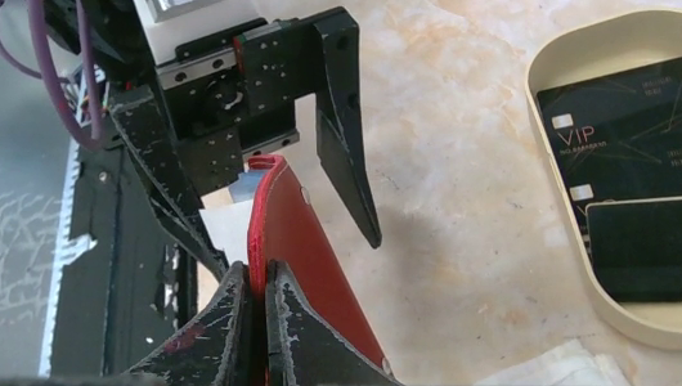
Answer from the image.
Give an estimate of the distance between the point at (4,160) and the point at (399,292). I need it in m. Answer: ~0.454 m.
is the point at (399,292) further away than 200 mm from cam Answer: Yes.
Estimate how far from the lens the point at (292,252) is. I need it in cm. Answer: ~16.6 cm.
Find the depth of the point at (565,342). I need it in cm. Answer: ~31.4 cm.
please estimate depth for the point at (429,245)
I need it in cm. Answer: ~36.5 cm.
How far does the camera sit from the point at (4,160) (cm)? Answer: ~55.7 cm.
